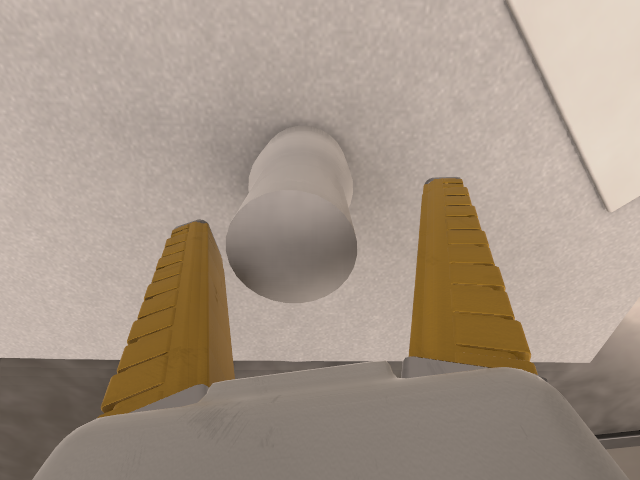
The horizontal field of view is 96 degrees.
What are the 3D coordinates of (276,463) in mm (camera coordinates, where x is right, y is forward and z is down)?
(-6, 39, 30)

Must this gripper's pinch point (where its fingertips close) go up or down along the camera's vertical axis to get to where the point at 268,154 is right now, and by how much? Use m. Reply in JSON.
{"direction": "up", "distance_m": 0.042}

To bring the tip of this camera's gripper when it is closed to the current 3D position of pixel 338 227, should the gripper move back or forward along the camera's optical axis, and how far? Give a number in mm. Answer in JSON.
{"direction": "back", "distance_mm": 52}

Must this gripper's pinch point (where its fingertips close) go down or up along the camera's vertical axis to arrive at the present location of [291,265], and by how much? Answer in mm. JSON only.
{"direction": "down", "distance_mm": 21}

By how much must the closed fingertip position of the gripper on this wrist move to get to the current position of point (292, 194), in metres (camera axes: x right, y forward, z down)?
(-0.009, -0.058, -0.007)

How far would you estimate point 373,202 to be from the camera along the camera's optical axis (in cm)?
25.2

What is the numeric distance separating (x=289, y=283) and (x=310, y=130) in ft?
0.405

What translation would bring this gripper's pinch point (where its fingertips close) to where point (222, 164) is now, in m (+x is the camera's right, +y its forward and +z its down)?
(-0.077, 0.067, -0.050)

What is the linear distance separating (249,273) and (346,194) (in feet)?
0.296

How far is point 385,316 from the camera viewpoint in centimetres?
31.5

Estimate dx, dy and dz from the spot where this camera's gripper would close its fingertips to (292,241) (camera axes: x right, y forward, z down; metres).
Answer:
(-0.009, -0.055, 0.011)

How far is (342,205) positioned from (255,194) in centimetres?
3.7

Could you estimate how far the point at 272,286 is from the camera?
127mm

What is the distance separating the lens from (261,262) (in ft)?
0.391

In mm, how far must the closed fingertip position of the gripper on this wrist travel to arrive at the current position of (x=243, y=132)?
107

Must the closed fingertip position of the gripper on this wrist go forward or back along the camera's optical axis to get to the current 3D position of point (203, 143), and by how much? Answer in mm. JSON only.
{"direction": "forward", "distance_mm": 59}

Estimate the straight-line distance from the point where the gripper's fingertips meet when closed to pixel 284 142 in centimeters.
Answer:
5.3

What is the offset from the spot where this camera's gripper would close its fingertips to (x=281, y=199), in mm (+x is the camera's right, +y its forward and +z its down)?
(-13, -57, -5)

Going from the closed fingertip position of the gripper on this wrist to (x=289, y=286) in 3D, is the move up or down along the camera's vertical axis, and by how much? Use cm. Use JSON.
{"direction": "down", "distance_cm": 3.1}

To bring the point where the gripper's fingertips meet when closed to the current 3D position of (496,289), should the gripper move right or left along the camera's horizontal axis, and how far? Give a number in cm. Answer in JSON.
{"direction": "right", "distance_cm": 4.8}
